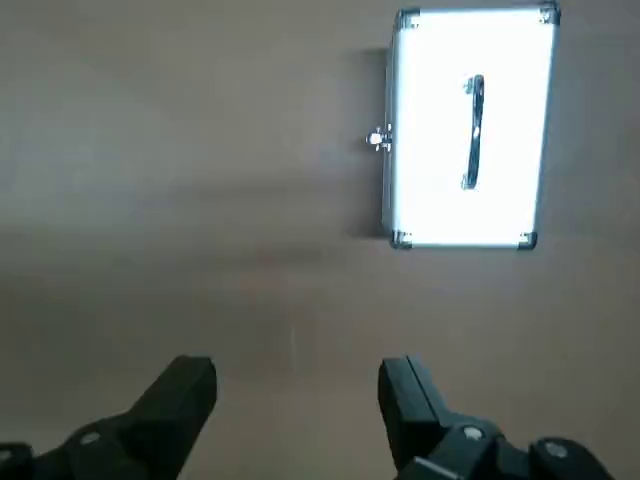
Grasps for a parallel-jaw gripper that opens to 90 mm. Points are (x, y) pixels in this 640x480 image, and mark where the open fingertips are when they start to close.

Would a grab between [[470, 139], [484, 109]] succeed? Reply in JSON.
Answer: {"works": false, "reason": "too_narrow"}

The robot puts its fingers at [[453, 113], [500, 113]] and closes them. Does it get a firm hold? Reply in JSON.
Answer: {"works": true}

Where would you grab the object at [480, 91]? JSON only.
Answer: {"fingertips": [[460, 136], [491, 134]]}

